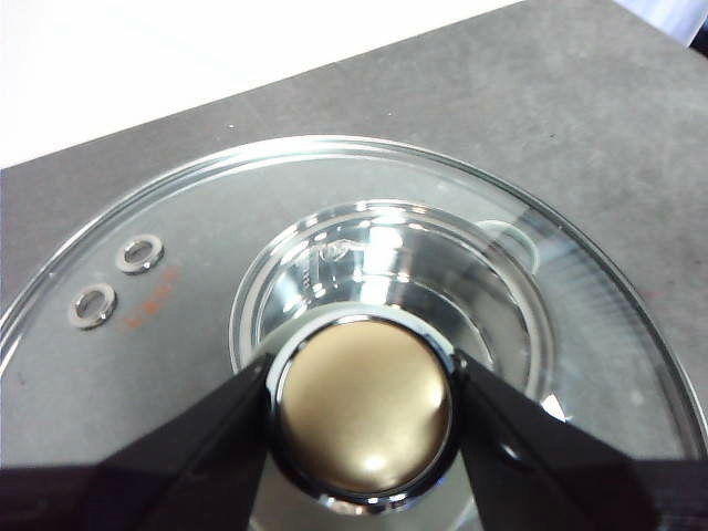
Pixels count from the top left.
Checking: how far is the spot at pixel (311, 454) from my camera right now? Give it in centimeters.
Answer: Roughly 9.8 centimeters.
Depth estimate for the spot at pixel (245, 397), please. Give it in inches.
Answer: 4.0 inches.
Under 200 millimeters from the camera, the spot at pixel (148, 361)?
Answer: no
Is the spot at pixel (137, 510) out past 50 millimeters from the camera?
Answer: yes
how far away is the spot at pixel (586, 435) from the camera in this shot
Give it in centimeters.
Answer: 8.7 centimeters.
